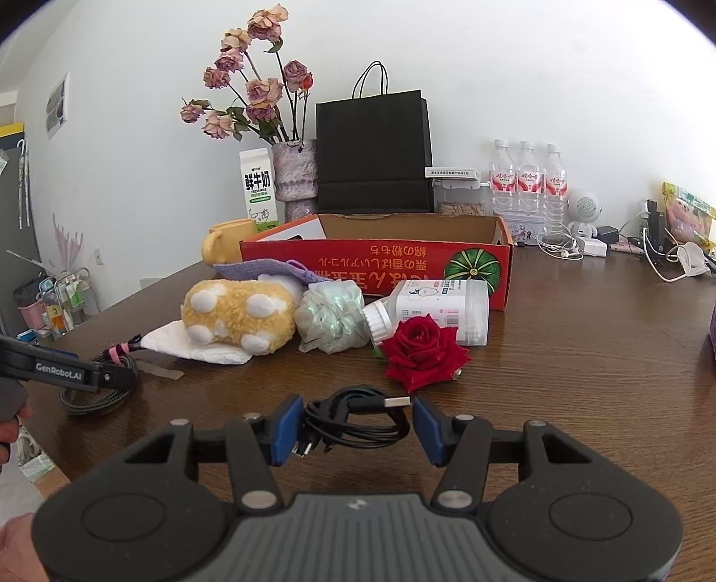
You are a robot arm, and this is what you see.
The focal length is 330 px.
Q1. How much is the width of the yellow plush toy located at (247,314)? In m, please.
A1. 0.055 m

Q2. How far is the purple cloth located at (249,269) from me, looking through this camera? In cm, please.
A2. 33.2 cm

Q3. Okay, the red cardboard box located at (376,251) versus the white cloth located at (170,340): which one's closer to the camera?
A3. The white cloth

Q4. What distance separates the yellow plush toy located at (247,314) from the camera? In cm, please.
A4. 25.3 cm

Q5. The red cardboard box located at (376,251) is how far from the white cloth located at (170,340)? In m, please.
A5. 0.221 m

